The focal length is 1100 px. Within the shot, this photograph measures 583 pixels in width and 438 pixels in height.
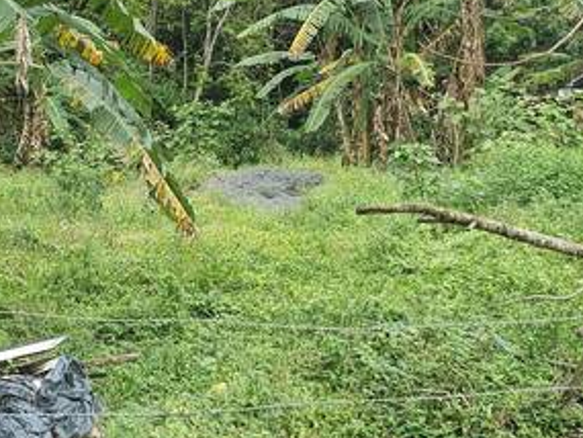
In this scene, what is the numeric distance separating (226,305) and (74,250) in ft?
7.24

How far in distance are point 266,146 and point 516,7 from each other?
494 centimetres

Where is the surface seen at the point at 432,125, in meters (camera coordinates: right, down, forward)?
(1.99, -1.31, 15.53)

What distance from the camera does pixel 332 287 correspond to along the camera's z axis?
7944 mm

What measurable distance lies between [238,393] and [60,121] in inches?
129

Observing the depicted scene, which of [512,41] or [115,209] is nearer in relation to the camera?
[115,209]

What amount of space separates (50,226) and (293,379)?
5332mm

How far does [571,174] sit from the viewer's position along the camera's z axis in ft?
36.3

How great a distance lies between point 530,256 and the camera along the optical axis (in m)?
8.42

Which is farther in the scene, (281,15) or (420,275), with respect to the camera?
(281,15)

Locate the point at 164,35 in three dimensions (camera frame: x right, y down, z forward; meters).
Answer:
(-2.55, -3.68, 21.90)

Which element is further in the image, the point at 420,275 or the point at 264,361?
the point at 420,275

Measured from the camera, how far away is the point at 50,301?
7825 millimetres

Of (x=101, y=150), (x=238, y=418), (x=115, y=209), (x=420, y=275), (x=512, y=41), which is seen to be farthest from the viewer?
(x=512, y=41)

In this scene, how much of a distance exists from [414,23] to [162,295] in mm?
9118

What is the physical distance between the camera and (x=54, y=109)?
27.9 ft

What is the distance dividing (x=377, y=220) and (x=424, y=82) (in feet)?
16.1

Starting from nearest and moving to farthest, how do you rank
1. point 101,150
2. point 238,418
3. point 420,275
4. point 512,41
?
1. point 238,418
2. point 420,275
3. point 101,150
4. point 512,41

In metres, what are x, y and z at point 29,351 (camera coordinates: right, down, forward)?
(-1.35, 0.68, 5.62)

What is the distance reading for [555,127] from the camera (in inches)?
540

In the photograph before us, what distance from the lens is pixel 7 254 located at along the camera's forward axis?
9301mm

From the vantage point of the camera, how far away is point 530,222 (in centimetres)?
958

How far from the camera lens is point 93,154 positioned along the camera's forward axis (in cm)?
1460
